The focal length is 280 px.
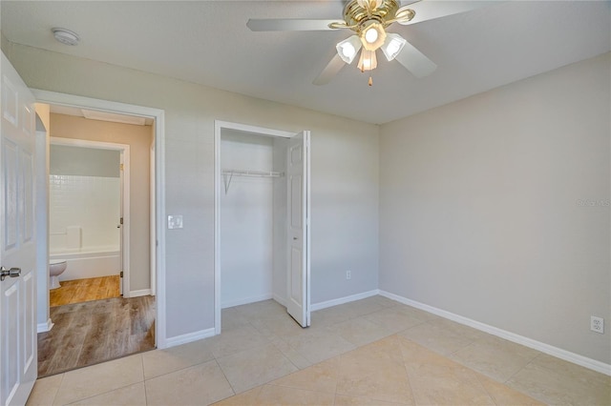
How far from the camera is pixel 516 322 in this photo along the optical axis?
2.75 meters

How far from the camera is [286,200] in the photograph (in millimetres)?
3590

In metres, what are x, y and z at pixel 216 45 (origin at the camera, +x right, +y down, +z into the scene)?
(-0.67, -1.19, 2.14)

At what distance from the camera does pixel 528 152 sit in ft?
8.79

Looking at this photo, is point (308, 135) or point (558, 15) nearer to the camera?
point (558, 15)

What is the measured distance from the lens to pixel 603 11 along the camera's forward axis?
1.76 meters

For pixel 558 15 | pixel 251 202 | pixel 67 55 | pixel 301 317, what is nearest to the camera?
pixel 558 15

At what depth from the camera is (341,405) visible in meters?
1.90

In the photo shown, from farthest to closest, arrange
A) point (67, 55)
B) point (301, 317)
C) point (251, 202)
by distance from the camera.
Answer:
point (251, 202) > point (301, 317) > point (67, 55)

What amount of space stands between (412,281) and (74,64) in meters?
4.19

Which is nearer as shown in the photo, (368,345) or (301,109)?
(368,345)

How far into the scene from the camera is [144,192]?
4094mm

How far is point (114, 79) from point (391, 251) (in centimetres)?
372

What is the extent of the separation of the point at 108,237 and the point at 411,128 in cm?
594

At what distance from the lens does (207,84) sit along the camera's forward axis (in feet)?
9.27

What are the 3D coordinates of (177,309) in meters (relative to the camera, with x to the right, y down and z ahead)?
(-1.23, 1.02, 2.71)

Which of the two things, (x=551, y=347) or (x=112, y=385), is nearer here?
(x=112, y=385)

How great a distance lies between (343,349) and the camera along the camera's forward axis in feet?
8.62

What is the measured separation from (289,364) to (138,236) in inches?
116

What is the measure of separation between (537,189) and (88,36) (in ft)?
12.7

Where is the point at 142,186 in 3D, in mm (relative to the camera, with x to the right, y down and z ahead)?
(-2346, -241, 4086)

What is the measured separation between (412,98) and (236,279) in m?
3.11

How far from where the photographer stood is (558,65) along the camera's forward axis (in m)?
2.42
